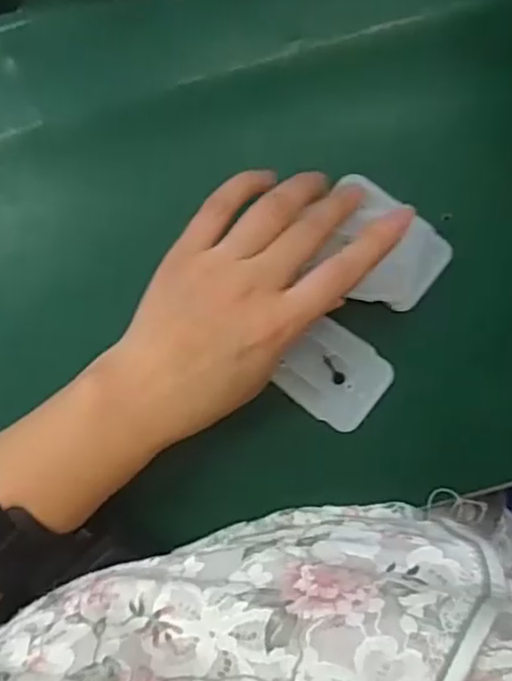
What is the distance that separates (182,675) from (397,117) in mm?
301

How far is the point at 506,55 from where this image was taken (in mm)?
355

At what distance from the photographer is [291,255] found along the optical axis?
30.9 cm

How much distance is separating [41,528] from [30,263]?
0.445 ft

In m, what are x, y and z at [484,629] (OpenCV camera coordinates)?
(0.064, 0.081, 0.196)

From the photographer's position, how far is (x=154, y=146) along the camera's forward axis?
0.36m

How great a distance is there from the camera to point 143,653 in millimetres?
222

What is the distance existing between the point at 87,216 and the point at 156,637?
0.22 metres

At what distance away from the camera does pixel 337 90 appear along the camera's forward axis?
0.38 meters

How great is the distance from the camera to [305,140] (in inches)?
15.23

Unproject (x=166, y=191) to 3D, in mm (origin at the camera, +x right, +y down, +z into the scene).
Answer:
(-49, -81, 373)

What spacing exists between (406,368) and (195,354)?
181mm

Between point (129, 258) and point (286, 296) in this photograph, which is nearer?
point (286, 296)

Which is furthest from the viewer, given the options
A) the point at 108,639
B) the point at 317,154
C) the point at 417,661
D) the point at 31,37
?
the point at 317,154

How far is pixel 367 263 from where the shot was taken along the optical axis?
0.30m

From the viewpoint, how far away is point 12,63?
34.4cm

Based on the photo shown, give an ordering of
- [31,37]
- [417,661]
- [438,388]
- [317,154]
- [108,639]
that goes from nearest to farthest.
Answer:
[417,661]
[108,639]
[31,37]
[317,154]
[438,388]

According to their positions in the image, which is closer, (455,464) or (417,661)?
(417,661)

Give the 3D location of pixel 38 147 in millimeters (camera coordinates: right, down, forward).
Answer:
(-111, -98, 348)

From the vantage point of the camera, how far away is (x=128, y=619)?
0.23 metres

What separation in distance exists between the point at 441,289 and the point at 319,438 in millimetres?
125

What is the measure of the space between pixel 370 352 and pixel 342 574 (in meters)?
0.16
